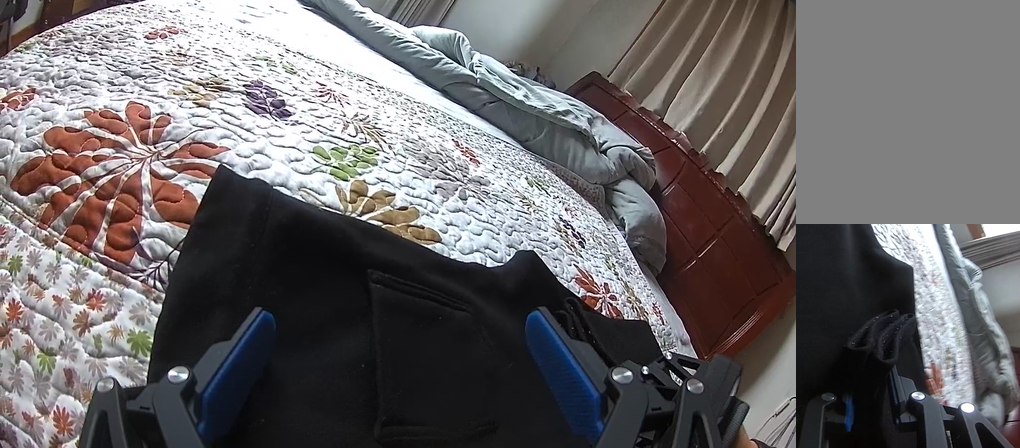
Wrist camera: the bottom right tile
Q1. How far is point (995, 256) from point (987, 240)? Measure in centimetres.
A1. 21.2

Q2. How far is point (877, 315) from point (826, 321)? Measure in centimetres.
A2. 5.7

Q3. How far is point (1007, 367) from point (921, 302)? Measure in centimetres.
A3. 98.0

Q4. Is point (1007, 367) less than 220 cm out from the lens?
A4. Yes

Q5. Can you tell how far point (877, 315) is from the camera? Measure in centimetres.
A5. 15.3

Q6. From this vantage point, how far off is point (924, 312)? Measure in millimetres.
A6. 305

